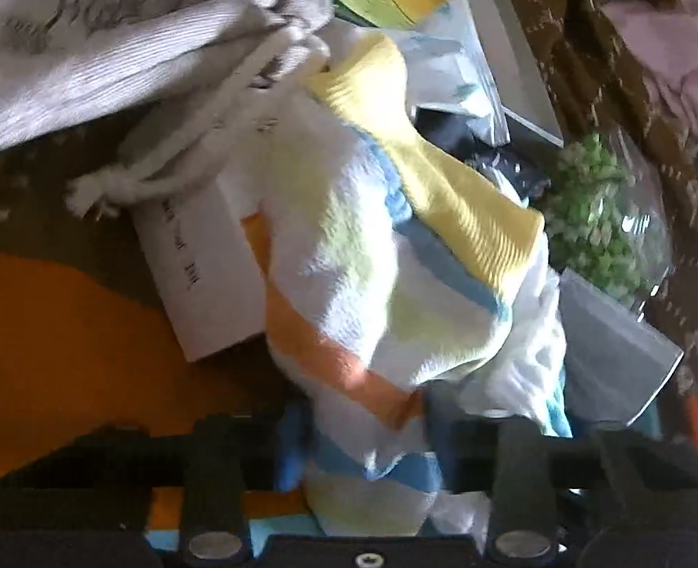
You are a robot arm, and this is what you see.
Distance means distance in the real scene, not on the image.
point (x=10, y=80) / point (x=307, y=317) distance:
0.085 metres
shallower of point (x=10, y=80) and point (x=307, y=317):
point (x=10, y=80)
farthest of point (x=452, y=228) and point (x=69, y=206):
point (x=452, y=228)
